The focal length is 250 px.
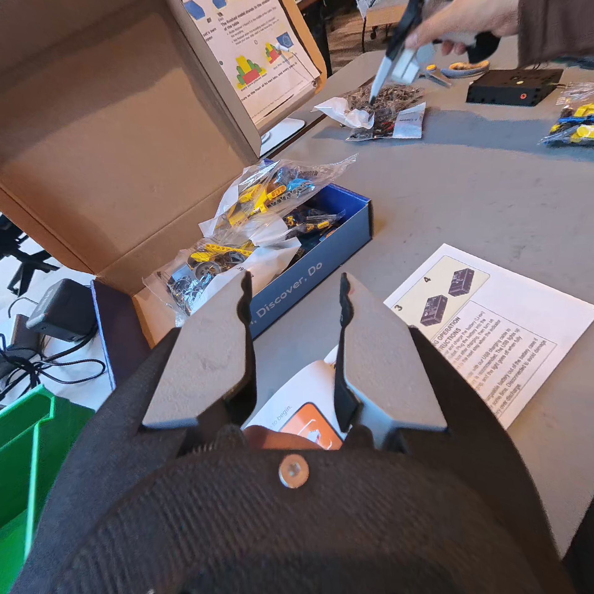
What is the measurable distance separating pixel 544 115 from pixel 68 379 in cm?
76.4

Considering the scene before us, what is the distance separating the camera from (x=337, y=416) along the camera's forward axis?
8.1cm

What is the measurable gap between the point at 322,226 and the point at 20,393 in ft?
1.571

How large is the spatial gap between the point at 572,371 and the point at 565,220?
6.64 inches

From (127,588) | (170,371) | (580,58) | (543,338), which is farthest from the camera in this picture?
(580,58)

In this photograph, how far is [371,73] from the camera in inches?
25.35

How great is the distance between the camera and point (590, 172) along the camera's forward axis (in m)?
0.282

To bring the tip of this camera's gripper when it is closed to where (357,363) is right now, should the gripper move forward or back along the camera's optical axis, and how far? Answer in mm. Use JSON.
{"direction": "back", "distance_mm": 74}

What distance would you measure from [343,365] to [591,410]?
22.0 cm

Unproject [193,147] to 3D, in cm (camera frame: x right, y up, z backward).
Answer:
(-15.5, 22.3, -37.2)

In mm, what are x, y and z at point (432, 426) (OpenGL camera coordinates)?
(33, -32, -61)

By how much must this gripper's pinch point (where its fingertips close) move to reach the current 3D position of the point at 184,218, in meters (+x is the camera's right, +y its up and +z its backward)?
(-0.176, 0.108, -0.238)

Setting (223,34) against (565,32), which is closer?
(565,32)

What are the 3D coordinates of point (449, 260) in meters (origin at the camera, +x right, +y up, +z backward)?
(0.166, 0.040, -0.270)

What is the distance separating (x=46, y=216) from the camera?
1.074ft

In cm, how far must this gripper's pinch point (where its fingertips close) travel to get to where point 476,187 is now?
31.2

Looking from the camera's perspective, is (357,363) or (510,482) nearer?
(510,482)

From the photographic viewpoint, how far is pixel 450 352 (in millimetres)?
217

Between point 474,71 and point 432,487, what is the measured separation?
0.707m

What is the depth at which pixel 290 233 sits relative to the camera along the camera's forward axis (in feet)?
1.004

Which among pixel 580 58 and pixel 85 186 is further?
pixel 580 58

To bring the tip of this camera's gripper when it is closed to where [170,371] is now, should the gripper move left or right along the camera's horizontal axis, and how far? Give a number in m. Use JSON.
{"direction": "left", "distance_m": 0.038}

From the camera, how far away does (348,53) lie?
292.8 centimetres

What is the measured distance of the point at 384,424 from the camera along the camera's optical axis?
63 mm

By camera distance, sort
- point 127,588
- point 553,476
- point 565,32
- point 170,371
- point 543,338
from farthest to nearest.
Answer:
1. point 565,32
2. point 543,338
3. point 553,476
4. point 170,371
5. point 127,588

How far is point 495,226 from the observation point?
279mm

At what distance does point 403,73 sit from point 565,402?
459mm
